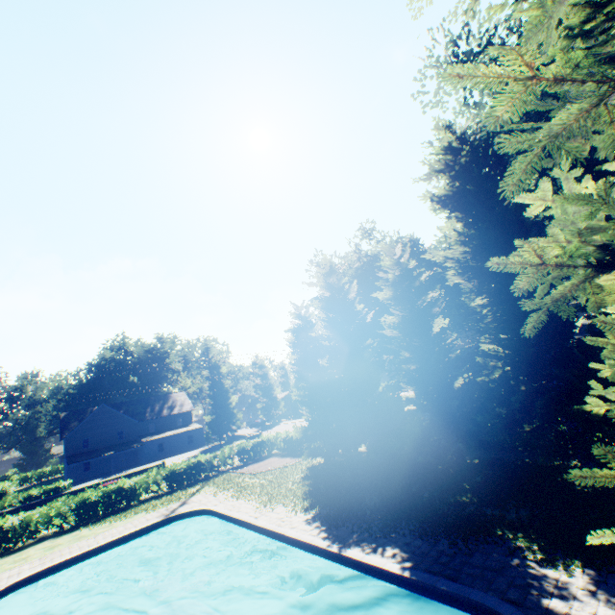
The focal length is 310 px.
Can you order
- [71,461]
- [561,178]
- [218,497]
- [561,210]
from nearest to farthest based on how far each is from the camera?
[561,210], [561,178], [218,497], [71,461]

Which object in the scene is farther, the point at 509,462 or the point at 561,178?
the point at 509,462

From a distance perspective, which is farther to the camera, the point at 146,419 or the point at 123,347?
the point at 123,347

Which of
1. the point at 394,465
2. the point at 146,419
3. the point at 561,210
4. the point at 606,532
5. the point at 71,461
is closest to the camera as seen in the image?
the point at 606,532

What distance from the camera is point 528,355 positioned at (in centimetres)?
1236

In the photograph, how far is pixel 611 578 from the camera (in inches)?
258

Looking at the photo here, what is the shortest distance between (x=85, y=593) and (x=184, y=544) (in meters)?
4.71

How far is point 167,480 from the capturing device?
83.6 feet

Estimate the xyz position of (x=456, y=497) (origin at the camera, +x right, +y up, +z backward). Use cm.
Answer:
(577, -732, -1187)

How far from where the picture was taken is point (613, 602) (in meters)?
5.98

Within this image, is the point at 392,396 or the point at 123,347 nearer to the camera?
the point at 392,396

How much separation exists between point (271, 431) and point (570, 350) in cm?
4886

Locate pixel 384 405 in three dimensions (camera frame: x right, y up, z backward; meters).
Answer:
(4.78, -6.09, -19.00)

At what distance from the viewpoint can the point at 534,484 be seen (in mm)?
11430

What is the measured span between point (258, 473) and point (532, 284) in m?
24.6

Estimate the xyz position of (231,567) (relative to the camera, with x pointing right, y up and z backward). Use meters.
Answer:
(-3.95, -13.45, -15.91)

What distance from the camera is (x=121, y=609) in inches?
604

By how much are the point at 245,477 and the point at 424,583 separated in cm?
1887

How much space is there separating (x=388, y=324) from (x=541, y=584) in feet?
37.6

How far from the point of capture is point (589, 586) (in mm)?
6465

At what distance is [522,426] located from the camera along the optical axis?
1211 centimetres

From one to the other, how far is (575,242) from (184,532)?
22.7 metres

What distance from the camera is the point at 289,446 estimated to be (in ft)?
97.6
